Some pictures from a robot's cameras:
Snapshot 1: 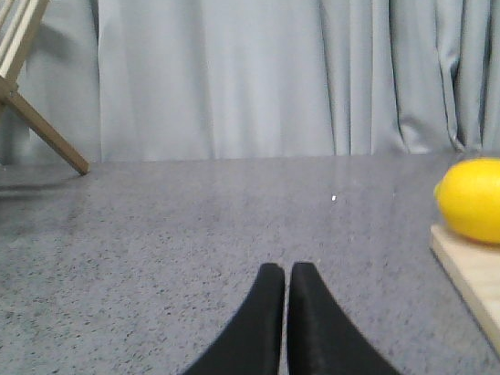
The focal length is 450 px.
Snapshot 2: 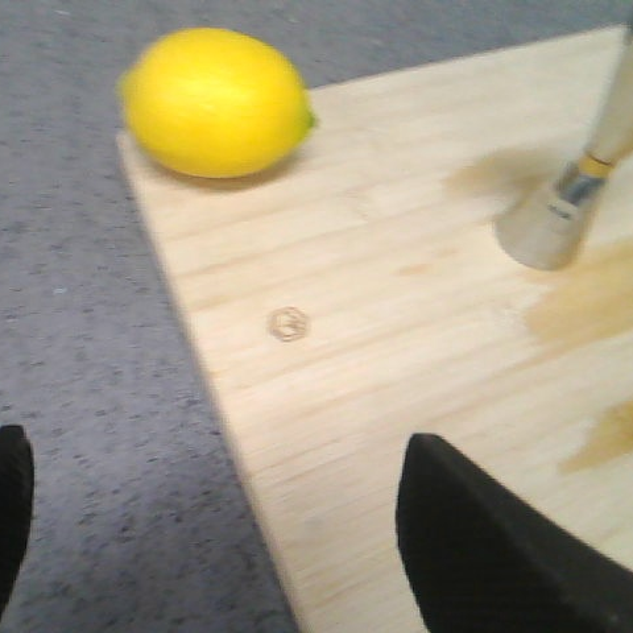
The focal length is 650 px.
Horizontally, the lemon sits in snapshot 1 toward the right.
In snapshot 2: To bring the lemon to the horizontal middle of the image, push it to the right.
